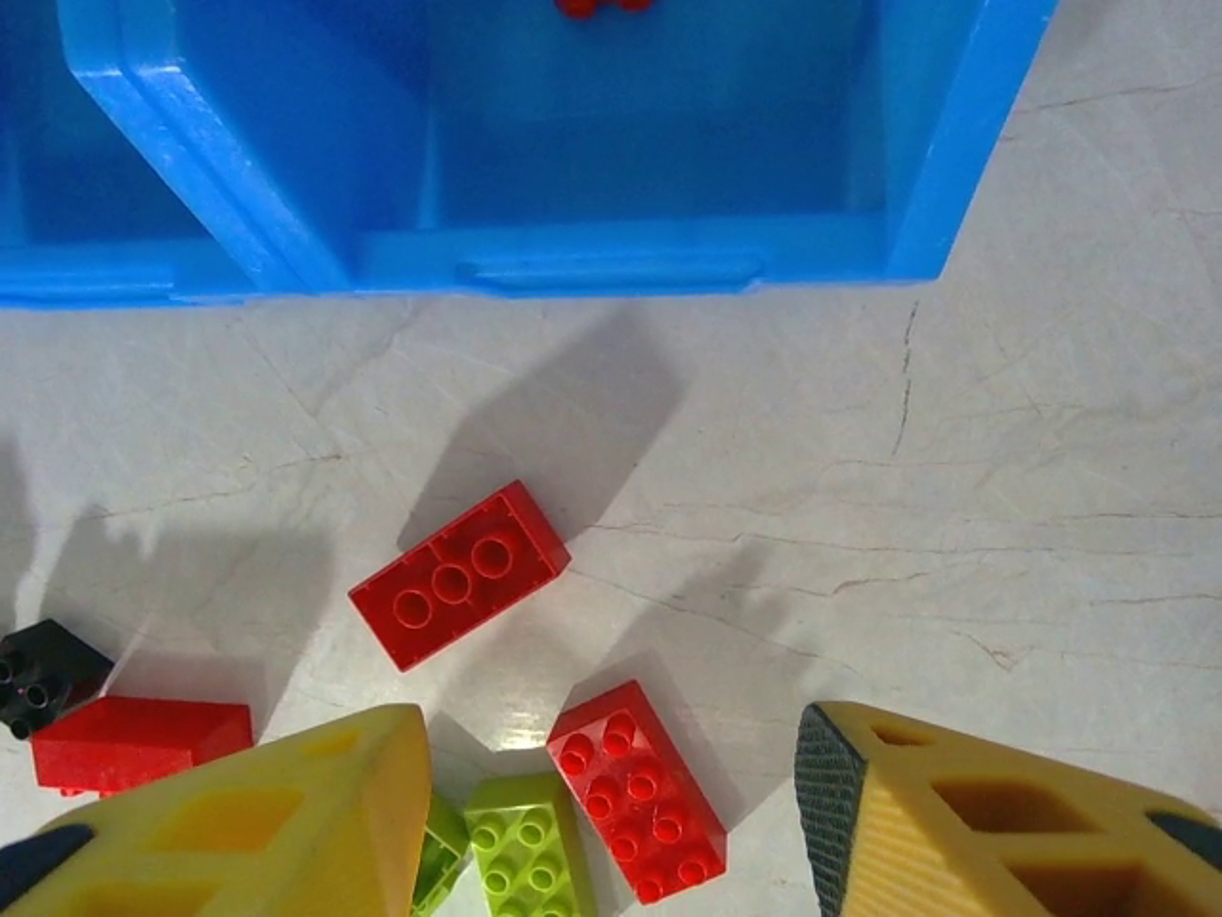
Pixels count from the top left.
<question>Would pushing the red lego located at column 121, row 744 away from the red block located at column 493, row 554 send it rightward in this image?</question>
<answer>No</answer>
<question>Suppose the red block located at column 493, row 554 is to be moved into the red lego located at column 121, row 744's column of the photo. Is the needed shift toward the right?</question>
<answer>No</answer>
